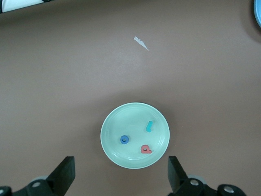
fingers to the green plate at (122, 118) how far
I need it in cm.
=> 30.0 centimetres in a straight line.
